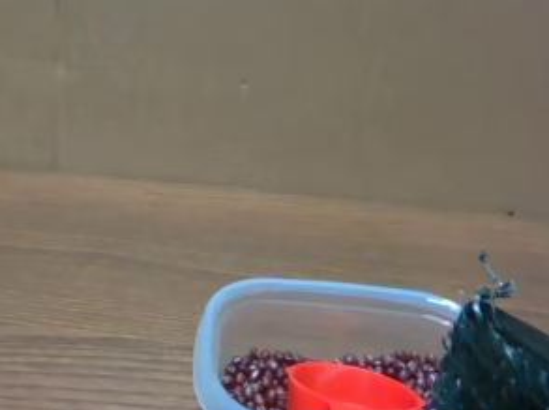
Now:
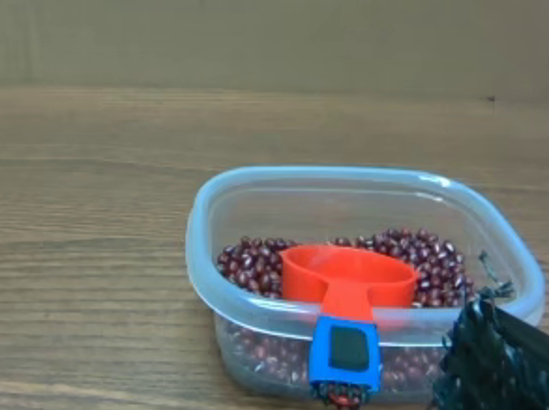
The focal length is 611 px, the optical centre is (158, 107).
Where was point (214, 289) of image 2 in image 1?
[219, 405]
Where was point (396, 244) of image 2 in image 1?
[403, 366]
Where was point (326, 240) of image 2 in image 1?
[335, 357]
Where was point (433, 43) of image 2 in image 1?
[451, 155]
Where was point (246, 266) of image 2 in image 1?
[253, 379]
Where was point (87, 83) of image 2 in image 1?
[109, 173]
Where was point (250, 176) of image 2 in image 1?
[260, 288]
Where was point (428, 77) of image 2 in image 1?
[446, 187]
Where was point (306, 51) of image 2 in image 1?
[324, 155]
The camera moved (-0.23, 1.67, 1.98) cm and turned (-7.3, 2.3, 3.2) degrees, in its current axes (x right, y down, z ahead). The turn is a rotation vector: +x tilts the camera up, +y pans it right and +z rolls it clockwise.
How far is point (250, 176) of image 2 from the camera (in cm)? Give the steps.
In image 1: (260, 288)
Lens distortion: small
Corrected for the turn = (260, 288) rotated by (7.3, -2.3, -3.2) degrees = (240, 200)
Disparity in y = 200 - 176 = 24 px
Pixels from centre = 200 - 107 = 93 px
Depth = (focal length * move down - pixels from centre * move ahead) / disparity = (611 * 1.67 - 93 * 1.98) / 24 = (1020.37 - 184.14) / 24 = 836.23 / 24 = 34.8 cm
